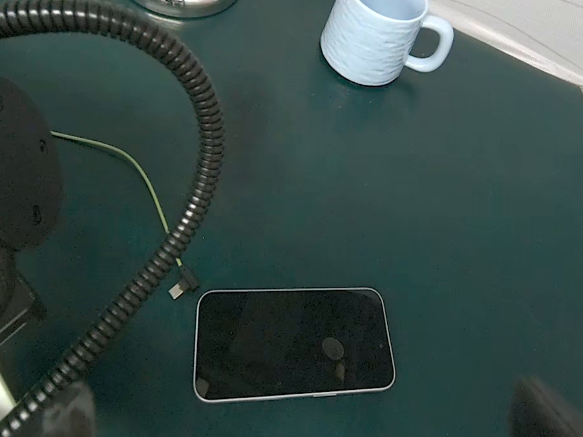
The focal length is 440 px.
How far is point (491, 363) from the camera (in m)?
0.366
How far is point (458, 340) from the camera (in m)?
0.371
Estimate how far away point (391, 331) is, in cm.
35.9
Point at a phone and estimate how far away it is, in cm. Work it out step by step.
Location: (291, 342)
Edge pixels: (195, 346), (389, 342)
Size in pixels = √((389 − 195)² + (346 − 342)²) = 194 px
Actual size ≈ 15.4 cm
Distance from the camera = focal length × actual size ÷ size in pixels = 440 × 15.4 ÷ 194 = 34.9 cm
